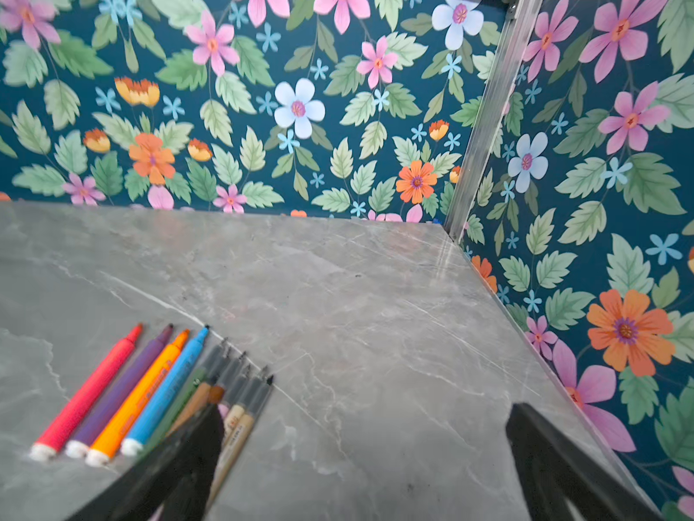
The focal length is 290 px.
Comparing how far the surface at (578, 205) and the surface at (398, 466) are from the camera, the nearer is the surface at (398, 466).
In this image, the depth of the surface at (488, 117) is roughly 0.535 metres.
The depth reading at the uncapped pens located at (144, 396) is 0.262 metres.
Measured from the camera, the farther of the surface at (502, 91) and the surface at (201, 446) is the surface at (502, 91).
